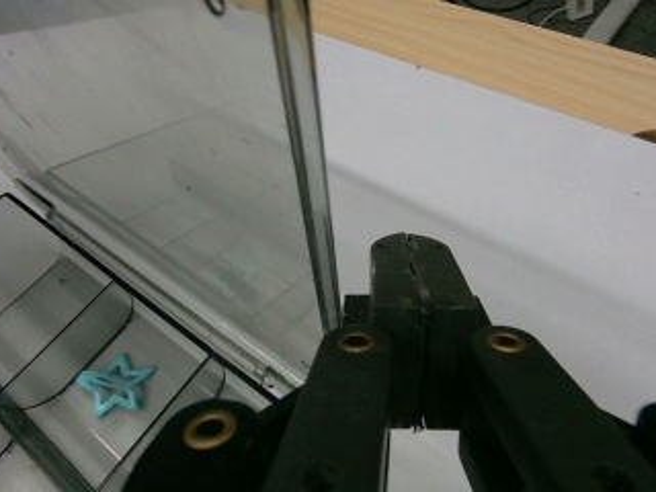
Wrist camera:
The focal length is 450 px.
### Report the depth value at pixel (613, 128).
approximately 0.246 meters

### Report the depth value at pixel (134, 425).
approximately 0.185 meters

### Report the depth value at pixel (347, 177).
approximately 0.234 meters

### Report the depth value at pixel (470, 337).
approximately 0.072 meters

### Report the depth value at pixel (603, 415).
approximately 0.053 meters

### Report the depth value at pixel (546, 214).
approximately 0.199 meters

